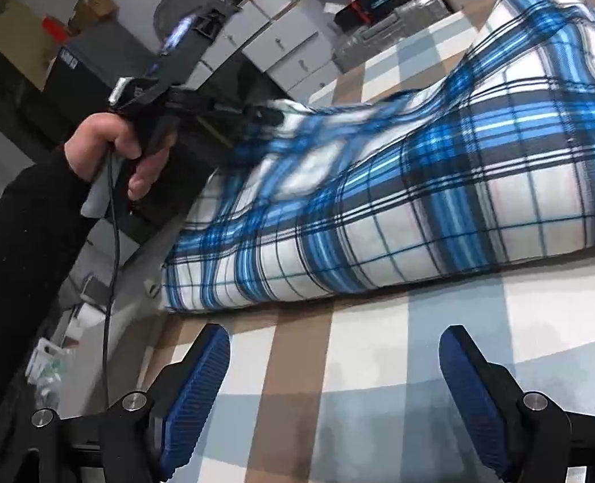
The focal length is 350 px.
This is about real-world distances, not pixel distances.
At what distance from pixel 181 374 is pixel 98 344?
493 mm

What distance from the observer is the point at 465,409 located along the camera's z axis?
8.4 centimetres

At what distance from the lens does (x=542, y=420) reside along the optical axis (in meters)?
0.057

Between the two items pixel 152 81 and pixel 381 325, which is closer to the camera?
pixel 381 325

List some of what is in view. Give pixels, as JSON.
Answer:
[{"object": "garment", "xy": [467, 183]}]

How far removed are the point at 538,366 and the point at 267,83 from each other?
1735 mm

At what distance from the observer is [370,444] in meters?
0.148

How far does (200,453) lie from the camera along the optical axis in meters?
0.231

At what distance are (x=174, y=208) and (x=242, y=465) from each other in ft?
7.262

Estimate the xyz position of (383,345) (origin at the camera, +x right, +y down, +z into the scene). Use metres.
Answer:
(0.046, 0.057, 0.180)

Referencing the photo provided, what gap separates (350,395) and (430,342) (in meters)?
0.053

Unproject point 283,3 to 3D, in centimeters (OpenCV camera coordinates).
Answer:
(-8.5, -99.4, 121.7)

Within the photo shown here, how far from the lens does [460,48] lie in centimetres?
34.8

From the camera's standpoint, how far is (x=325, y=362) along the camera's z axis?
8.00 inches

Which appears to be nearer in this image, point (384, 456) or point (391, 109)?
point (384, 456)

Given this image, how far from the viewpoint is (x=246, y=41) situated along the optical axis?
1.340m

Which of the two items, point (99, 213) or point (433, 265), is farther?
point (99, 213)

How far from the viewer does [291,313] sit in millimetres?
251
